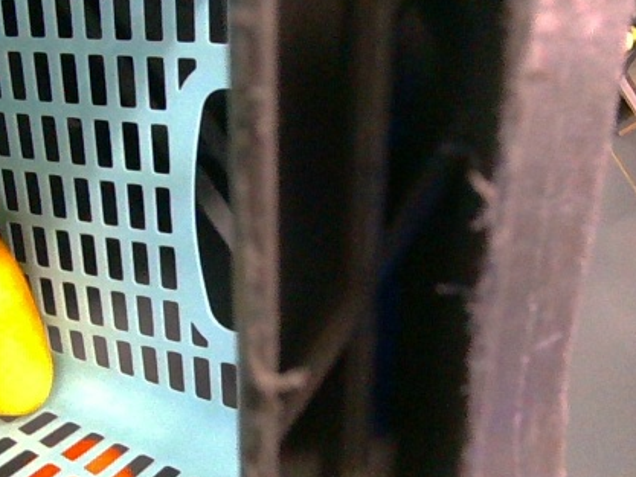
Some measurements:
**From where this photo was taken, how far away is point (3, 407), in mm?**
286 millimeters

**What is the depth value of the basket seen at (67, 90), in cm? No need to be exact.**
27 centimeters

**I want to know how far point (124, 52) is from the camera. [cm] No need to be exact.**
25 centimeters

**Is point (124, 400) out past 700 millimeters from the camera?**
No

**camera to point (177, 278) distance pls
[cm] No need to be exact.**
28 centimeters

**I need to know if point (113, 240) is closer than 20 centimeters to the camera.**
No

